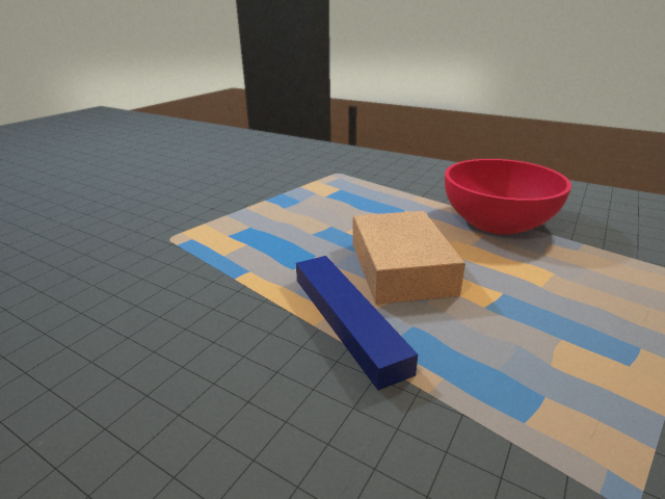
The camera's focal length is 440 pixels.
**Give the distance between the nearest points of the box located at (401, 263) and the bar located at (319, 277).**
1.8 cm

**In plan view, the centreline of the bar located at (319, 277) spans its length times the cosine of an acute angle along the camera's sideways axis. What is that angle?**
65°

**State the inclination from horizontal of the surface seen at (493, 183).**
60°

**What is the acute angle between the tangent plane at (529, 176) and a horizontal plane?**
79°

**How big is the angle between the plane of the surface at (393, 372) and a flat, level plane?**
90°

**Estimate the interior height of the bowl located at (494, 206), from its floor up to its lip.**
5.5 cm

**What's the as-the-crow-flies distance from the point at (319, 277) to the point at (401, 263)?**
7.5 cm

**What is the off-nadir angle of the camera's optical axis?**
61°

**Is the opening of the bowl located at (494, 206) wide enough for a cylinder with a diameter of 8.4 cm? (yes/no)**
Yes

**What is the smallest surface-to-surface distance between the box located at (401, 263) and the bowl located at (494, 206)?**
4.2 cm

